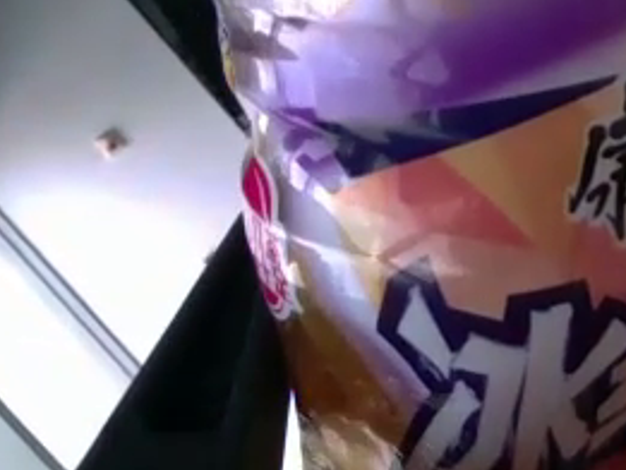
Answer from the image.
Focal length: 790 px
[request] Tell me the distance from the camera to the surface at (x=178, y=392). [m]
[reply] ~0.09 metres
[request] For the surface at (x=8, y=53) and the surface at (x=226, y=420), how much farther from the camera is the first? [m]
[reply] ~2.72 metres
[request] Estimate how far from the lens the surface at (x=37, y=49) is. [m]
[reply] ~2.81 metres
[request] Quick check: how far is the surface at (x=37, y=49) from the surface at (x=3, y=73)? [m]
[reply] ~0.14 metres
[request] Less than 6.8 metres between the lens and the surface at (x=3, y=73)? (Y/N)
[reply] Y
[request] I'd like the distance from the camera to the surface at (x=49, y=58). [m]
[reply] ~2.81 metres
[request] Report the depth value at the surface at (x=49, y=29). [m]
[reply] ~2.81 metres
